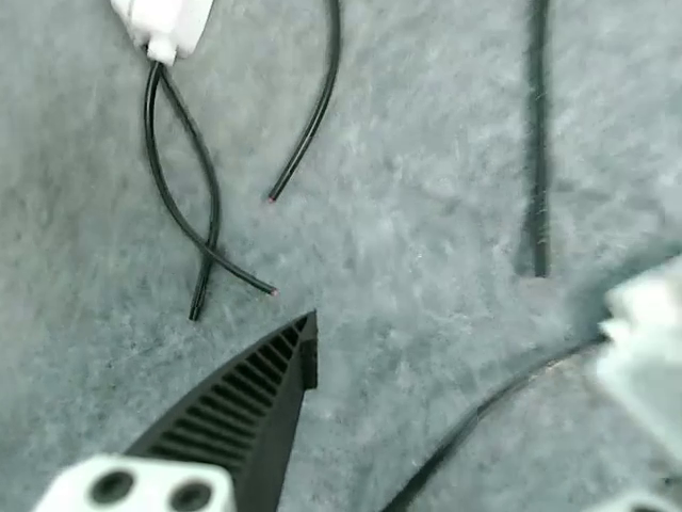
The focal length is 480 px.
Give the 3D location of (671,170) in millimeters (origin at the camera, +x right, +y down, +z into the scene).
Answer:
(117, -30, 170)

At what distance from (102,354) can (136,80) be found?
0.12 metres

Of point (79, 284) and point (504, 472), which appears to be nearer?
point (504, 472)

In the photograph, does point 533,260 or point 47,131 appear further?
point 47,131

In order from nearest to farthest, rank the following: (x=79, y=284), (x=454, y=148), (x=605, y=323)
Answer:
1. (x=605, y=323)
2. (x=454, y=148)
3. (x=79, y=284)

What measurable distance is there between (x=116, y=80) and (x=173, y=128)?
0.04 meters

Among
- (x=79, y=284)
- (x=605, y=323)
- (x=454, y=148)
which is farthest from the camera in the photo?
(x=79, y=284)

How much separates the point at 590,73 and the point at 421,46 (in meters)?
0.06

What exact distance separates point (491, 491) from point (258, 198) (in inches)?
5.57

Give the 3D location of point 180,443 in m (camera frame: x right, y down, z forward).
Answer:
(-0.029, 0.034, 0.088)

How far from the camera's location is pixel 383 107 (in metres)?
0.19

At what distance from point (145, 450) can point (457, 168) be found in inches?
5.69

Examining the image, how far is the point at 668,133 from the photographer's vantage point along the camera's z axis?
0.563 feet

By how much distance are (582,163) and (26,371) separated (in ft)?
0.80

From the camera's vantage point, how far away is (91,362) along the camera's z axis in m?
0.21

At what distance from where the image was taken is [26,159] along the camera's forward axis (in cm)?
22.3

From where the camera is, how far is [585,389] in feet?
0.56

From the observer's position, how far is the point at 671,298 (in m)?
0.15

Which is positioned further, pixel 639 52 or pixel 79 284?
pixel 79 284

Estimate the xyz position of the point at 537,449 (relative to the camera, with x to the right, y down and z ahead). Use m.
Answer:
(0.070, 0.068, 0.171)

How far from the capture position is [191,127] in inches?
8.15

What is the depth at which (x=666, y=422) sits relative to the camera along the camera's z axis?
0.16 metres

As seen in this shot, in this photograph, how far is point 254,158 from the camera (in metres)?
0.20
